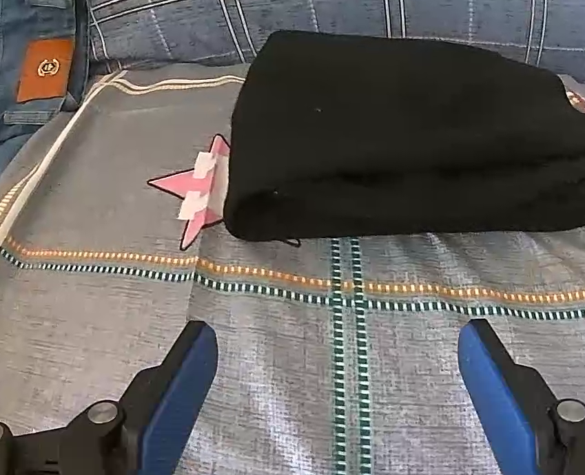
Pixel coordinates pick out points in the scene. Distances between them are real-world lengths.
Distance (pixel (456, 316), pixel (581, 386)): 7 centimetres
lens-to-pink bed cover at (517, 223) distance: not in view
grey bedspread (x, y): (345, 384)
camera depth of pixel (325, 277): 21 centimetres
